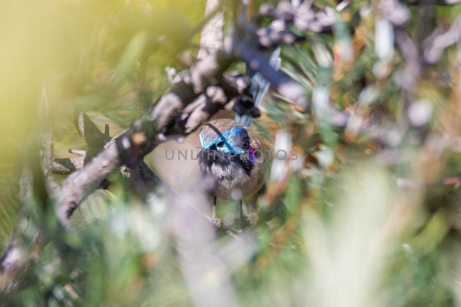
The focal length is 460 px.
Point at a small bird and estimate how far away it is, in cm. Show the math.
Pixel: (234, 149)
Opposite edges: (216, 218), (276, 49)
Apparent span = √((276 − 216)² + (218 − 49)²) = 179 px
Actual span ≈ 12.5 cm
Depth = focal length × actual span / apparent span = 460 × 12.5 / 179 = 32.1 cm
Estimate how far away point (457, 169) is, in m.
0.119
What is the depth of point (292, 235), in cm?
12.3
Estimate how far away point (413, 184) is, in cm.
10.6
